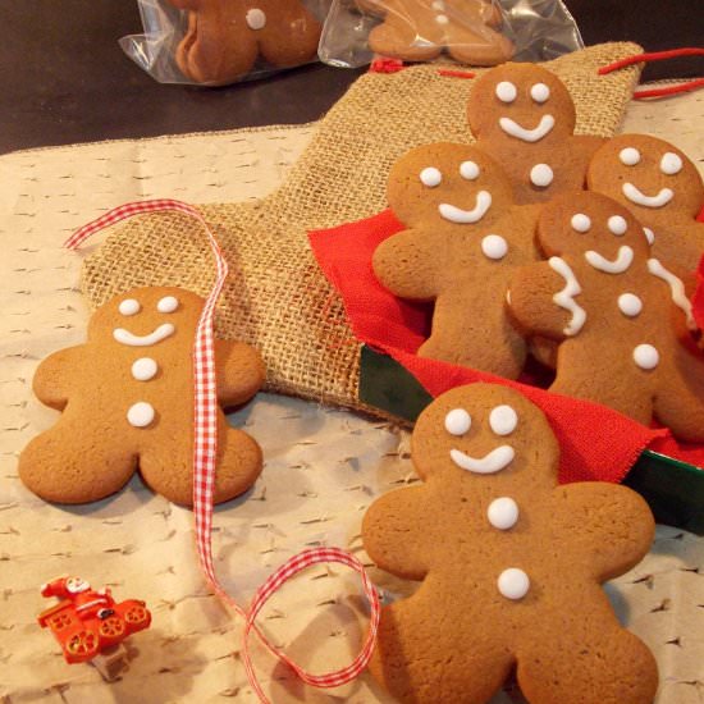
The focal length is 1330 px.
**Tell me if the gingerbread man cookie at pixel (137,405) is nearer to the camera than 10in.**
no

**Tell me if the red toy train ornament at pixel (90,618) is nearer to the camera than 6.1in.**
no

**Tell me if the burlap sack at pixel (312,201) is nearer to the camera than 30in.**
yes

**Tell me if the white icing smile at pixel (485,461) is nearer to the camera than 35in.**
yes

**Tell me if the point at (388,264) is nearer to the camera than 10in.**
no

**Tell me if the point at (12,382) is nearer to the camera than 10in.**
no

